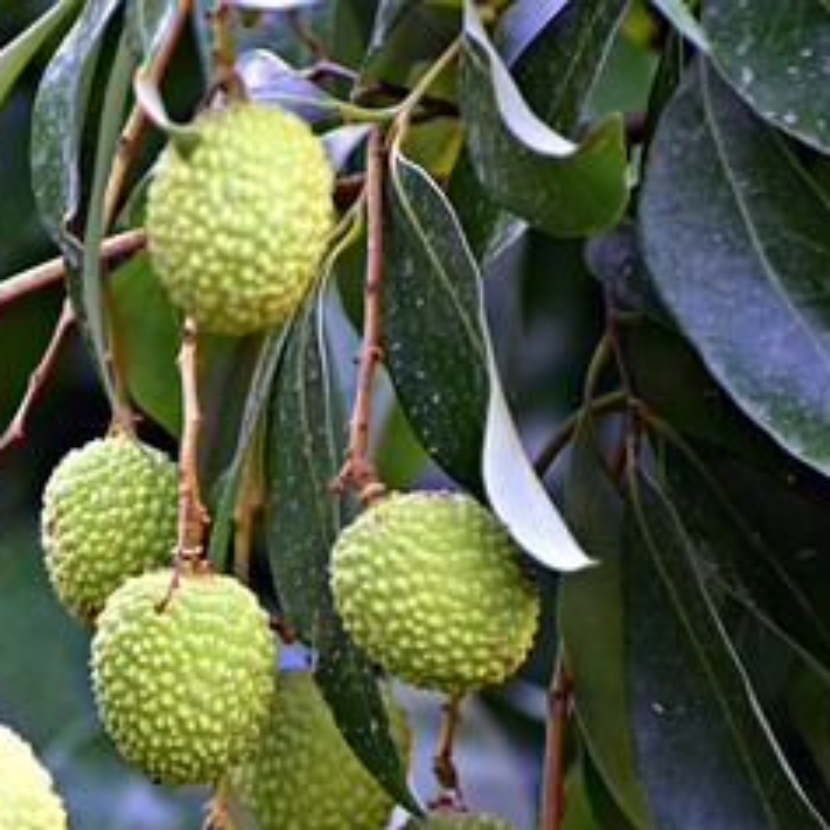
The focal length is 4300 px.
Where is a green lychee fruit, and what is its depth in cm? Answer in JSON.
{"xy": [239, 215], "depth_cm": 55.5}
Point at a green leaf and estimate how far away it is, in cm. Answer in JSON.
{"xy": [751, 824], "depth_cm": 59.0}
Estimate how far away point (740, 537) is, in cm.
60.9
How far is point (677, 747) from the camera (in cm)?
59.5
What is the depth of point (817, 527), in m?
0.612
